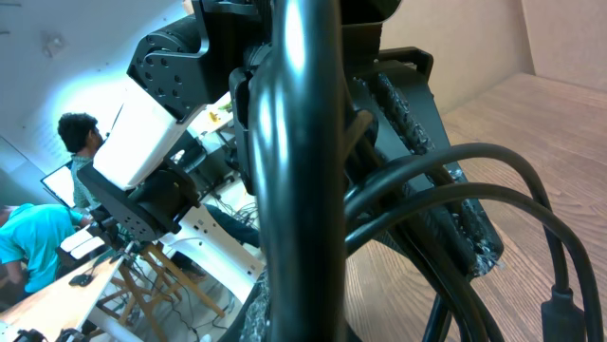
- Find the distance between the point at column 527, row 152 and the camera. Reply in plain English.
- Around 66.5 cm.
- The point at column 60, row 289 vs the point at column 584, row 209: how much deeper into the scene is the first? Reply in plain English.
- Close to 120.9 cm.
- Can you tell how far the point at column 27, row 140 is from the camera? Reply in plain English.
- Approximately 329.2 cm.
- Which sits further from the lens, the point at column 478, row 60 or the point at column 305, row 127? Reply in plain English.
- The point at column 478, row 60, by depth.
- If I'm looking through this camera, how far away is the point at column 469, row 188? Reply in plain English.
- Close to 10.0 cm.
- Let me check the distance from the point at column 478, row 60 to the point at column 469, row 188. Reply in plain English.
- Best guess: 100.0 cm.
